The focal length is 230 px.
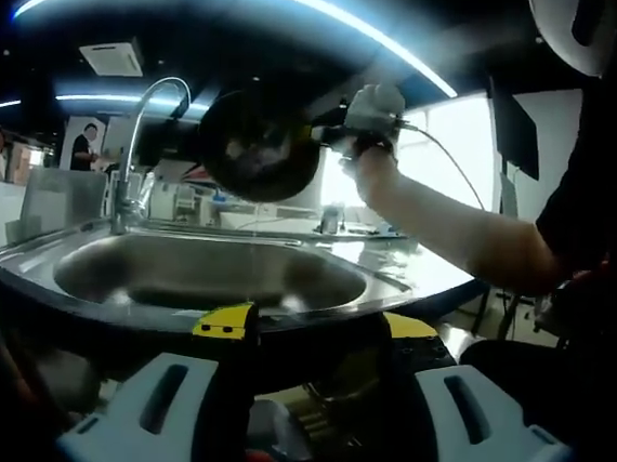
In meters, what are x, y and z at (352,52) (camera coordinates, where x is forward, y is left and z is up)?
(2.004, -0.477, 2.038)

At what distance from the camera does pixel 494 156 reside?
1.811m

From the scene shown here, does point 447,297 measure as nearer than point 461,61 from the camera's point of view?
Yes

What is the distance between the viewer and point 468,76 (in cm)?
176.8

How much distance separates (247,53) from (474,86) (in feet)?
9.373

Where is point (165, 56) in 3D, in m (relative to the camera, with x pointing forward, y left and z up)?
(1.844, 1.897, 2.173)

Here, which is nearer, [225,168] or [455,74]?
[225,168]

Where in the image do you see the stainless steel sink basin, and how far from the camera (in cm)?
(210, 274), 45.4 cm

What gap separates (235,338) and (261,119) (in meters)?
0.323

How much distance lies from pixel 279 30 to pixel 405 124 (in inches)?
97.97

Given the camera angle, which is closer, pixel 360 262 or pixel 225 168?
pixel 225 168

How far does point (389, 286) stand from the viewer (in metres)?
0.286

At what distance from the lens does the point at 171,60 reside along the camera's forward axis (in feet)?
6.382

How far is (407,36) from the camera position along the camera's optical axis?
1.489 meters

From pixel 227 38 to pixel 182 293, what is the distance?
2.734 metres

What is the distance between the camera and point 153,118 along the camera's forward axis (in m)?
3.151

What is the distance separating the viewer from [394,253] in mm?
501

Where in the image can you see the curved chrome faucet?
(126,161)

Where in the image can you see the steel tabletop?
[405,274]

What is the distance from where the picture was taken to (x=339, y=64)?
2.249m
